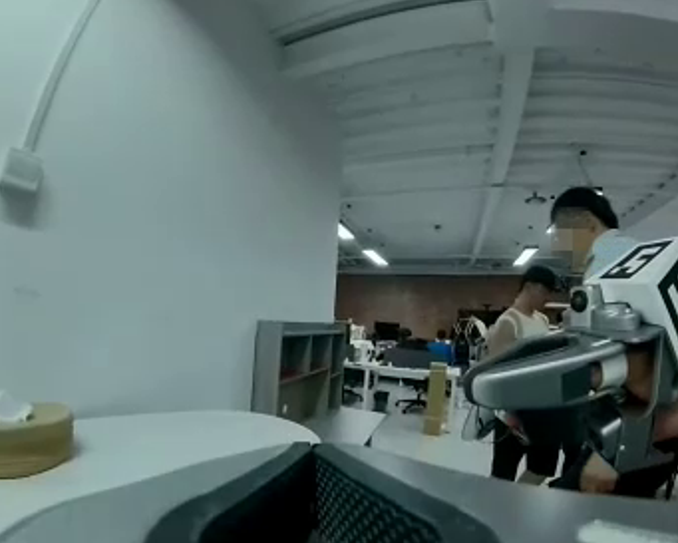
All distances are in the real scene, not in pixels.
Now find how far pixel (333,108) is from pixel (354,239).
233.3 cm
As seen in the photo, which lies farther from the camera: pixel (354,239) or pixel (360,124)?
pixel (354,239)
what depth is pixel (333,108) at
223.2 cm
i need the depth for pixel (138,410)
73.4 cm
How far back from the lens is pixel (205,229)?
105.0 cm
